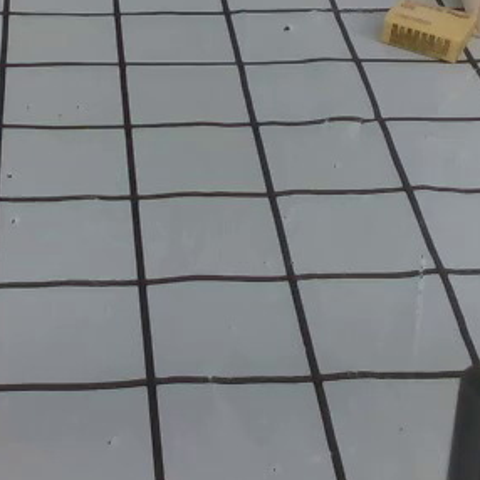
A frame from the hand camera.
wondering how long the eraser is
Round it. Write numbers in words.

Four centimetres

How far from the camera would you say the eraser is? Round it. Write numbers in words.

Forty-three centimetres

In the real world, how wide is the eraser? Round it. Write numbers in words.

Two centimetres

